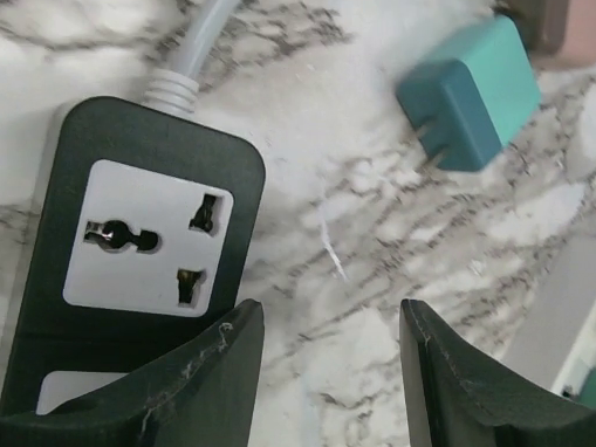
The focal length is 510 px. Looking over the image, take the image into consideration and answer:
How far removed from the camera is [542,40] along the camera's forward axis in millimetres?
192

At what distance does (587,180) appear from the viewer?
25.6cm

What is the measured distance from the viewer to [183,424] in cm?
7.9

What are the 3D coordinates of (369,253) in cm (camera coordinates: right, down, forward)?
(2.8, 1.2, 19.5)

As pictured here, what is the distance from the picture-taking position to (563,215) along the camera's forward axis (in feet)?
0.822

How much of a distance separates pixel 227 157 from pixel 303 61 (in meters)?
0.059

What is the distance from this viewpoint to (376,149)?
0.190m

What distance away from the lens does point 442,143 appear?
18.5cm

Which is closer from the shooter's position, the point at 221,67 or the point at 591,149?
the point at 221,67

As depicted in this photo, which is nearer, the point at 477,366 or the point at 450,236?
the point at 477,366

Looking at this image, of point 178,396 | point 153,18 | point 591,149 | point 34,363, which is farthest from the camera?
point 591,149

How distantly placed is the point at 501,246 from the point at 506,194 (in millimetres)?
25

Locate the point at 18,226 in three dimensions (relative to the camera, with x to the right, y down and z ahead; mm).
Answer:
(-73, 1, 141)

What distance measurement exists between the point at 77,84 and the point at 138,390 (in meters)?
0.093

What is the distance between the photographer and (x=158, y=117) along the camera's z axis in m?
0.122

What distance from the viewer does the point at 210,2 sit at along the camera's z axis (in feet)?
0.476

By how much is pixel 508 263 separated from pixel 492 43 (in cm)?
10.8

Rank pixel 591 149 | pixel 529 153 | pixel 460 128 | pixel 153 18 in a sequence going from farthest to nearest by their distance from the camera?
pixel 591 149, pixel 529 153, pixel 460 128, pixel 153 18

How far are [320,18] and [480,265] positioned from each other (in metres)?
0.129

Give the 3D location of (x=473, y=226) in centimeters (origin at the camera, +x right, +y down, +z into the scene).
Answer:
(7.9, 0.1, 22.0)

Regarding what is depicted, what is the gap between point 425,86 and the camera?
0.175 metres

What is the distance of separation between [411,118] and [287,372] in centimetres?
10.6

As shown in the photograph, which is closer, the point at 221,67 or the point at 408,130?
the point at 221,67
